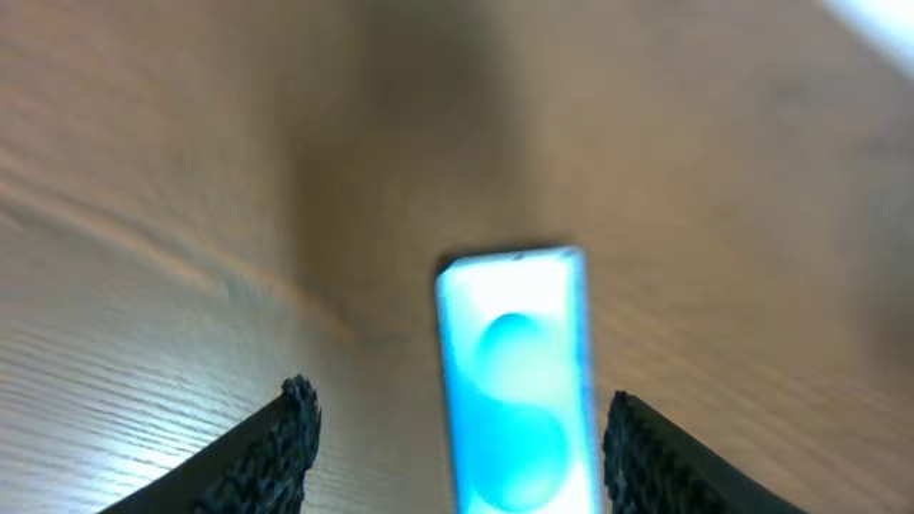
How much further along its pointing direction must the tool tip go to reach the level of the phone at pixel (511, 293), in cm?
Estimated 13.7 centimetres.
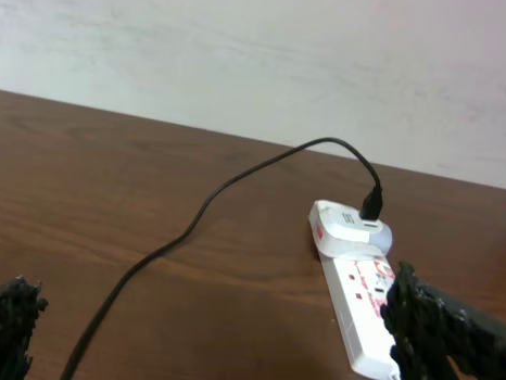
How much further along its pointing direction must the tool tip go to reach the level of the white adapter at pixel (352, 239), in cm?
Estimated 20.7 centimetres.
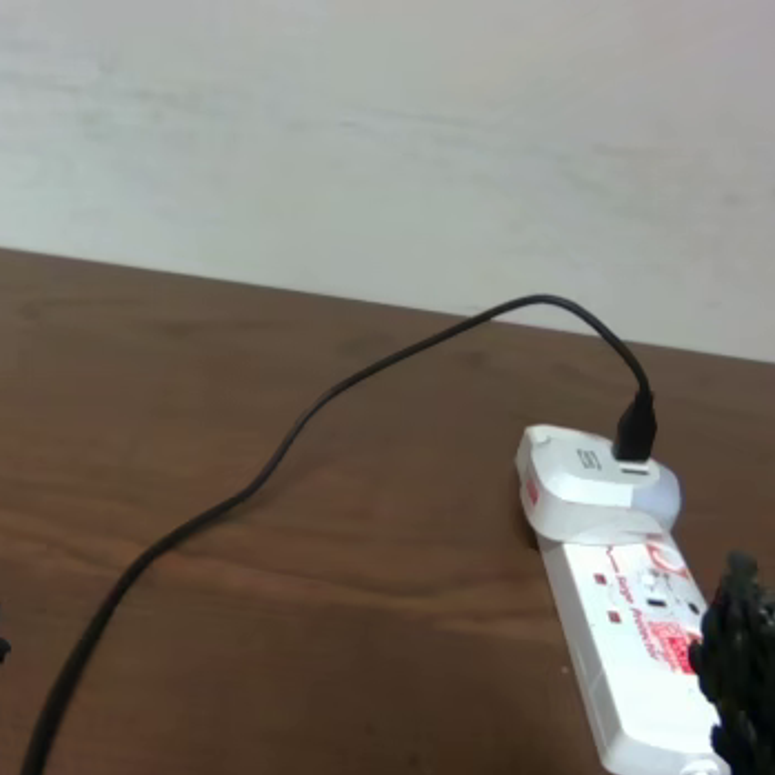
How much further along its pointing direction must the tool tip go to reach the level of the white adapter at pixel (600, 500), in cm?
Estimated 20.6 centimetres.
